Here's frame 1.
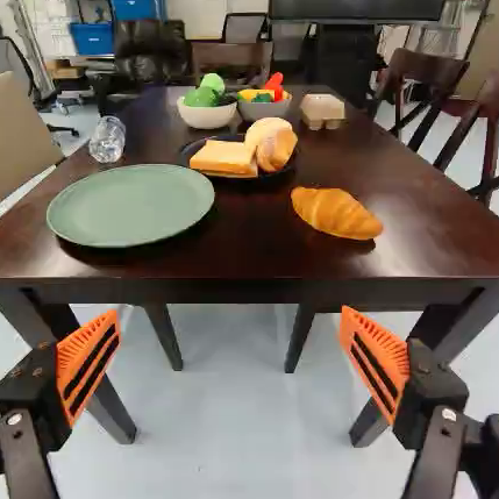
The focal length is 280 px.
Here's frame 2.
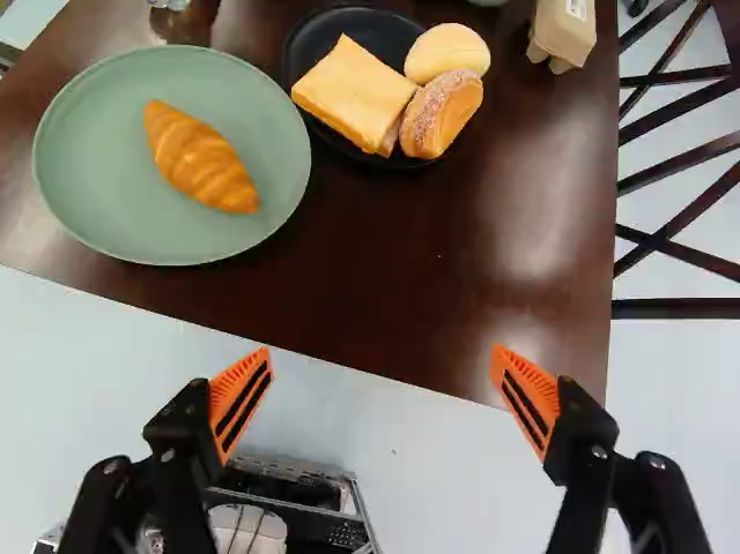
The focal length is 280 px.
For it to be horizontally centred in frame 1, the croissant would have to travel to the left.
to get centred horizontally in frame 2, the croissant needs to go right.
